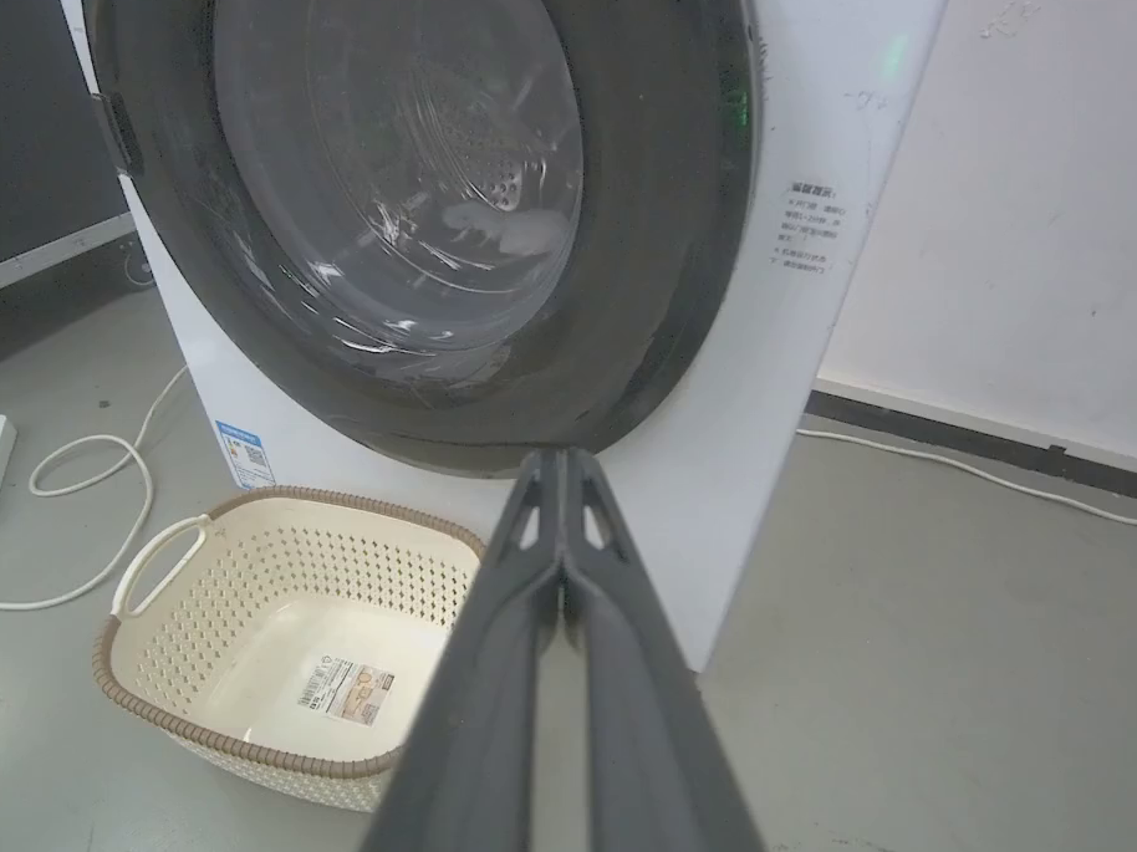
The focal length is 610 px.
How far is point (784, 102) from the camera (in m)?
0.300
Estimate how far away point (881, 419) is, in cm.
93.5
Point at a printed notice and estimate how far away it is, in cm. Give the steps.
Position in the image: (347, 685)
Edge pixels: (308, 678), (383, 701)
Apparent span = √((383 - 308)² + (701 - 678)²) = 78 px
Real span ≈ 8.2 cm
Distance = focal length × real span / apparent span = 610 × 8.2 / 78 = 64.1 cm
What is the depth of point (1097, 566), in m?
0.747
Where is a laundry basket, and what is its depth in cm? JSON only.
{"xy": [270, 658], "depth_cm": 63.2}
